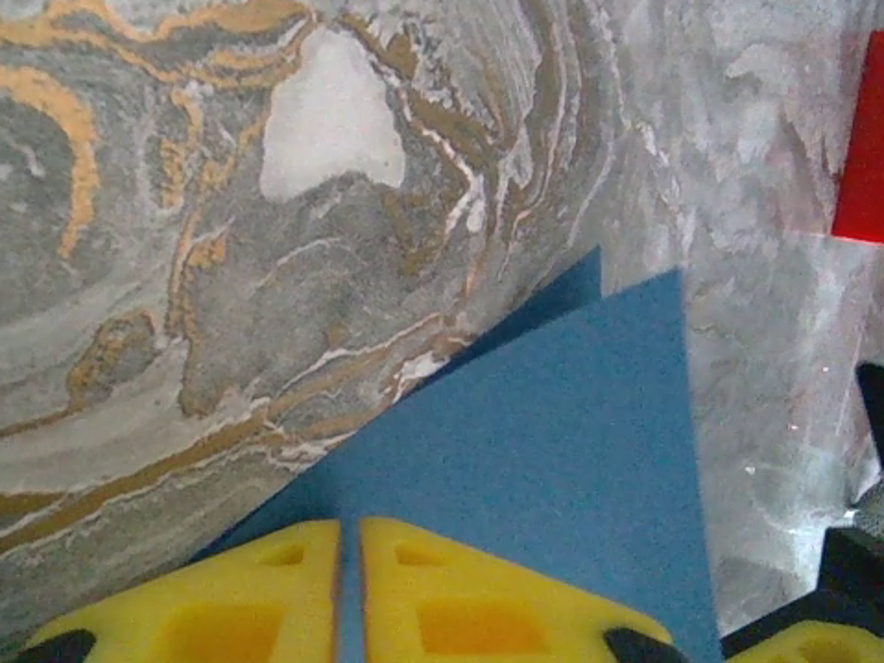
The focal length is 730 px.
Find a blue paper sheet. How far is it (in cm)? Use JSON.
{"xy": [545, 453], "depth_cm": 11.7}
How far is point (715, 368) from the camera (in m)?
0.184
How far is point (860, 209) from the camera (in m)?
0.225
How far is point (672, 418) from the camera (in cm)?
13.7
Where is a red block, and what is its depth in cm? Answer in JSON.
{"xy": [877, 189], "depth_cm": 22.1}
